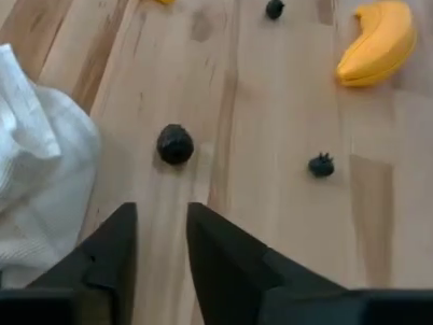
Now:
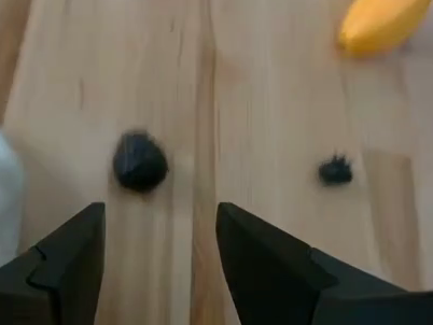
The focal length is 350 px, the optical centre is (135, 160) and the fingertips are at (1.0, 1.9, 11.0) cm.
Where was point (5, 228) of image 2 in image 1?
[87, 172]
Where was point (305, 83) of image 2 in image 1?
[305, 104]
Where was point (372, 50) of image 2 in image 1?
[363, 83]
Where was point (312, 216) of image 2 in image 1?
[301, 199]
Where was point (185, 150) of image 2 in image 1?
[209, 141]
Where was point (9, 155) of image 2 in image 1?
[94, 130]
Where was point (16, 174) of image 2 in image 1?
[97, 143]
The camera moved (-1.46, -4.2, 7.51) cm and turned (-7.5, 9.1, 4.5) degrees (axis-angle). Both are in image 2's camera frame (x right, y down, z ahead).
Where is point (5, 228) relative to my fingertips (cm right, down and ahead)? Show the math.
Match in image 1: (87, 172)
Lens distortion: small
Corrected for the turn = (87, 172) rotated by (7.5, -9.1, -4.5) degrees = (28, 132)
Disparity in y = 132 - 228 = -96 px
Pixels from centre = 132 - 160 = -28 px
Depth = (focal length * move down - pixels from centre * move ahead) / disparity = (350 * (-4.2) - (-28) * 7.51) / (-96) = (-1470 - (-210.28)) / (-96) = -1259.72 / (-96) = 13.1 cm
Right of the camera = (x - centre x) * depth / focal length = (5 - 135) * 13.1 / 350 = -4.9 cm
Down from the camera = (y - centre y) * depth / focal length = (228 - 160) * 13.1 / 350 = 2.5 cm
Offset = (right, down, depth) - fingertips = (-4.9, 2.5, 13.1) - (1.0, 1.9, 11.0) = (-5.9, 0.6, 2.1) cm
If I closed now, would that point be between the fingertips? no
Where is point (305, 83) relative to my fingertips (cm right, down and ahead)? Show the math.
Match in image 1: (305, 104)
Lens distortion: small
Corrected for the turn = (305, 104) rotated by (7.5, -9.1, -4.5) degrees = (238, 50)
Disparity in x = 238 - 305 = -67 px
Pixels from centre = 238 - 135 = 103 px
Depth = (focal length * move right - pixels from centre * move ahead) / disparity = (350 * (-1.46) - 103 * 7.51) / (-67) = (-511 - 773.53) / (-67) = -1284.53 / (-67) = 19.2 cm
Right of the camera = (x - centre x) * depth / focal length = (305 - 135) * 19.2 / 350 = 9.3 cm
Down from the camera = (y - centre y) * depth / focal length = (83 - 160) * 19.2 / 350 = -4.2 cm
Offset = (right, down, depth) - fingertips = (9.3, -4.2, 19.2) - (1.0, 1.9, 11.0) = (8.3, -6.1, 8.2) cm
If I closed now, would that point be between the fingertips? no
